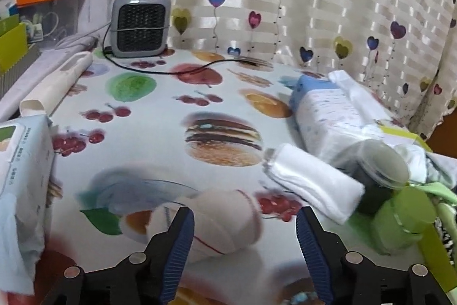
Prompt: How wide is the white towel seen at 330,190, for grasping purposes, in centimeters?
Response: I'd put it at 4.3 cm.

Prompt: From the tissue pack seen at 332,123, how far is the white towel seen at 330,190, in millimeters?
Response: About 75 mm, straight-line.

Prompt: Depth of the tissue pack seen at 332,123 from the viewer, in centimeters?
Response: The tissue pack seen at 332,123 sits about 24.8 cm away.

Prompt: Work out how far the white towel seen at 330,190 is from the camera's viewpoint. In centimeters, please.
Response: I'd say 22.3 cm.

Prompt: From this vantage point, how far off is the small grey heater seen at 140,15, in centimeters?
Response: Depth: 36.0 cm.

